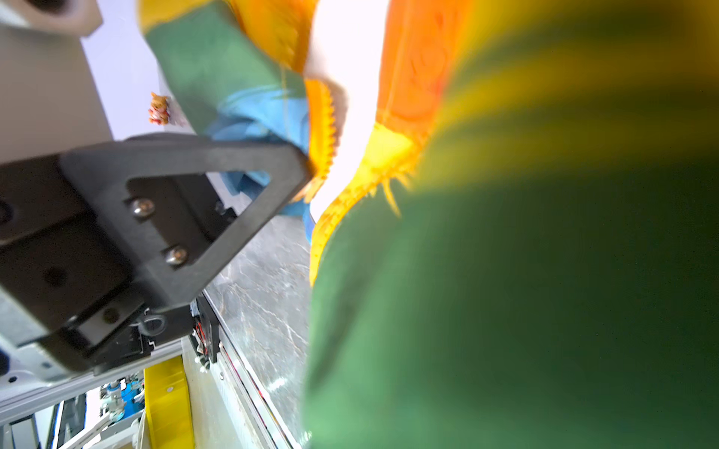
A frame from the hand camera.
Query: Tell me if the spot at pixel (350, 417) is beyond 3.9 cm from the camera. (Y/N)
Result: Y
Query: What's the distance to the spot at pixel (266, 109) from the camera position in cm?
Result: The depth of the spot at pixel (266, 109) is 8.9 cm.
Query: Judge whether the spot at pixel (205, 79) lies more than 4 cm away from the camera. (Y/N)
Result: Y
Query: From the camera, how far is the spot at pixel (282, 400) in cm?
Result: The spot at pixel (282, 400) sits 20.1 cm from the camera.
